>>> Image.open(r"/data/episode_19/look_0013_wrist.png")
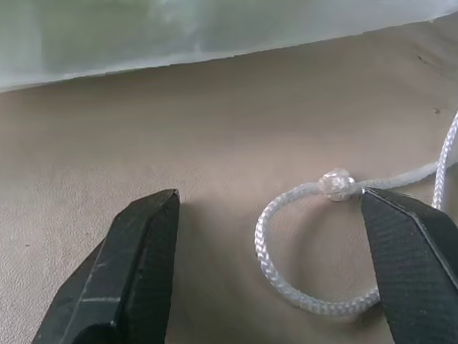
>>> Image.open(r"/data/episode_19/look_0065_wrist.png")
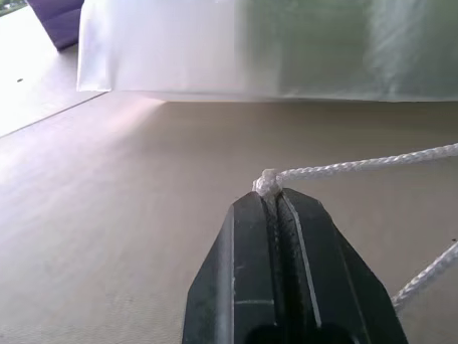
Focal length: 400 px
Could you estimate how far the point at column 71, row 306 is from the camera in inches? 5.1 inches
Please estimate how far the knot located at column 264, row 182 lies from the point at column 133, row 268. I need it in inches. 2.5 inches
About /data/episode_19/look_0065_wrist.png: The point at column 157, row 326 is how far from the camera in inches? 4.5 inches
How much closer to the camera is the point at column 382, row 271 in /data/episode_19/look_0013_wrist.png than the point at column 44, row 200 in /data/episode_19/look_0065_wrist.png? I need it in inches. 3.9 inches
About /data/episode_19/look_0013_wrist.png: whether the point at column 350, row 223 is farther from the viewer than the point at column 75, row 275 Yes
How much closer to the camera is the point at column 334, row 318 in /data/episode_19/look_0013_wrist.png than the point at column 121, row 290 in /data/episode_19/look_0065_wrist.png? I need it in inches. 1.4 inches
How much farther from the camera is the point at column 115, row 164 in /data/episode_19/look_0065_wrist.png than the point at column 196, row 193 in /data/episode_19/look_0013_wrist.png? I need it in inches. 3.0 inches
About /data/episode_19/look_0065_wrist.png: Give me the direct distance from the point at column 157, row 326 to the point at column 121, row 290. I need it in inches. 0.8 inches
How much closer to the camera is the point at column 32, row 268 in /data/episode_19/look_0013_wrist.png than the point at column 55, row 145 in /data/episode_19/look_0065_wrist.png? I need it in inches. 5.0 inches
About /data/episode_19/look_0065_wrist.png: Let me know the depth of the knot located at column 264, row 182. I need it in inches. 3.8 inches
